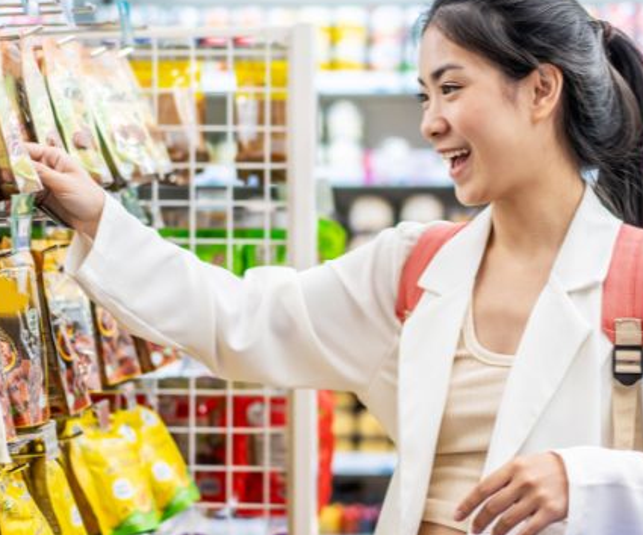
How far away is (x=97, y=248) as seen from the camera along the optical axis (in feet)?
6.91

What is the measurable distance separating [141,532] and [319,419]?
1.02m

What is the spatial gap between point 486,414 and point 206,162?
1.21 m

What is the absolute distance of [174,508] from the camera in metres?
2.72

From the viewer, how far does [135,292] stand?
2.15m

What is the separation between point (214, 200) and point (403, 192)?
2429 mm

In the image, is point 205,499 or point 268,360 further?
point 205,499

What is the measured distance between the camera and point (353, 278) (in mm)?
2307

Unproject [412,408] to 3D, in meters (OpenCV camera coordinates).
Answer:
(0.13, 0.20, 2.09)

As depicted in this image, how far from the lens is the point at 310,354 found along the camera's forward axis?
2293 millimetres

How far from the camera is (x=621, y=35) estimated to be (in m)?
2.32

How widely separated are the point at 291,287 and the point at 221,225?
2.82 ft

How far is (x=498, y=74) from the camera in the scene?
2115mm

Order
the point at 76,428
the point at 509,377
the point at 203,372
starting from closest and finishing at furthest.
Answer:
the point at 509,377, the point at 76,428, the point at 203,372

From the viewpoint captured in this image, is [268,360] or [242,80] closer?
[268,360]

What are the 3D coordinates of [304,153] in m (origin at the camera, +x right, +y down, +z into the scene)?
(-0.03, -0.23, 3.05)

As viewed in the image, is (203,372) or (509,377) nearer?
(509,377)

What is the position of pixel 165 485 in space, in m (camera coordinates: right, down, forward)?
(-0.28, 0.39, 2.70)

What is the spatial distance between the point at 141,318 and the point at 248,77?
1.09m

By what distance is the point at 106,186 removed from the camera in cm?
254

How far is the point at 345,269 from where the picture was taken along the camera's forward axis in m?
2.32

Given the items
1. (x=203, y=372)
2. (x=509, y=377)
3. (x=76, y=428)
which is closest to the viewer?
(x=509, y=377)

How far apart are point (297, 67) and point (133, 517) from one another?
3.34ft
